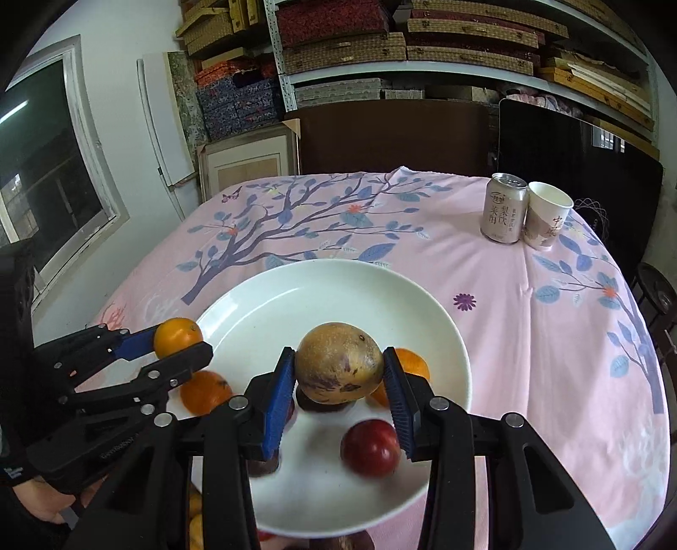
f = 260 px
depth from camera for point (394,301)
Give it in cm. Point (394,301) sits about 24.6cm away.
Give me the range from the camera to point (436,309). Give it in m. 0.216m from the camera.
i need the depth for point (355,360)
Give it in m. I'd estimate 0.109m.
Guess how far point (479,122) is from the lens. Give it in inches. Estimated at 30.4in.
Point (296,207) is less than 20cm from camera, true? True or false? false
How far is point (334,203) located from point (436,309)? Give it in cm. About 31.2cm apart.
